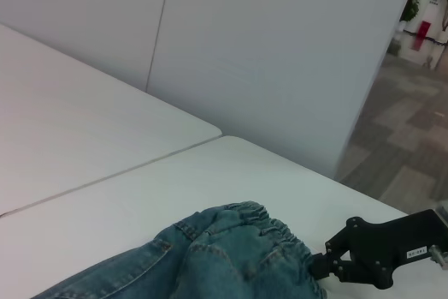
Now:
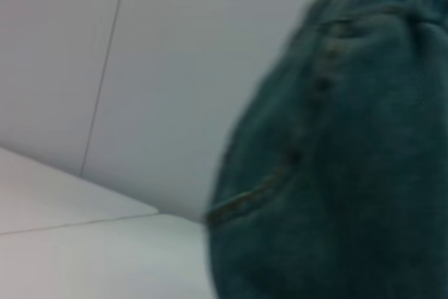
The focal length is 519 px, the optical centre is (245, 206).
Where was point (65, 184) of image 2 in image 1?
[138, 106]
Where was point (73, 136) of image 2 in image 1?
[138, 53]
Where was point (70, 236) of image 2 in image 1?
[161, 175]
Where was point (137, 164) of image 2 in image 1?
[198, 83]
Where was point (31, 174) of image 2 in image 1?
[107, 96]
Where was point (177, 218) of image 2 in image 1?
[238, 141]
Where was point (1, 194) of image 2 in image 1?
[94, 127]
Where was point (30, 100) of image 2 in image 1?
[95, 15]
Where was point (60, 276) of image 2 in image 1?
[167, 221]
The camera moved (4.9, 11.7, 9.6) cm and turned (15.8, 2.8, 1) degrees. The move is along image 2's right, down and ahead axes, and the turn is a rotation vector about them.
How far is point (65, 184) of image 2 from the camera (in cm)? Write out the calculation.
Match in image 1: (138, 106)
Lens distortion: small
Without the rotation = (138, 106) rotated by (-15.8, -2.8, -1) degrees = (112, 252)
Disparity in y = 252 - 184 = 68 px
Pixels from centre = 252 - 206 = 46 px
Depth = (focal length * move down - pixels from centre * move ahead) / disparity = (519 * 11.7 - 46 * 9.6) / 68 = (6072.3 - 441.6) / 68 = 5630.7 / 68 = 82.8 cm
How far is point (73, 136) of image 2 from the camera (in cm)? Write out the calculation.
Match in image 1: (138, 53)
Lens distortion: small
Without the rotation = (138, 53) rotated by (-15.8, -2.8, -1) degrees = (115, 202)
Disparity in y = 202 - 136 = 66 px
Pixels from centre = 202 - 206 = -4 px
Depth = (focal length * move down - pixels from centre * move ahead) / disparity = (519 * 11.7 - (-4) * 9.6) / 66 = (6072.3 - (-38.4)) / 66 = 6110.7 / 66 = 92.6 cm
